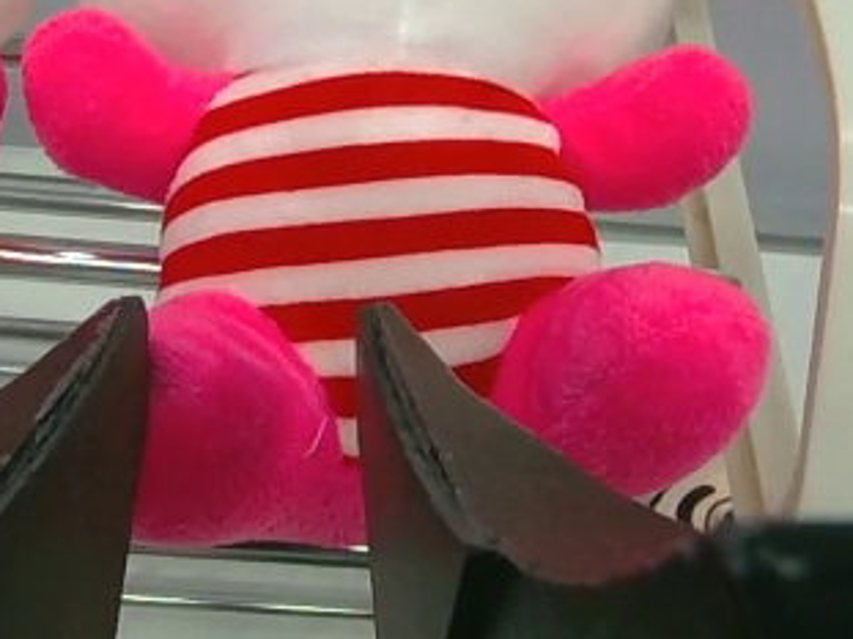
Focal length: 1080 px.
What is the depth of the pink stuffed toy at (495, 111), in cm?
19.0
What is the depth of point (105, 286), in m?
0.626
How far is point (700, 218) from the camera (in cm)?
25.1
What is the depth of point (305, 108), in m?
0.177
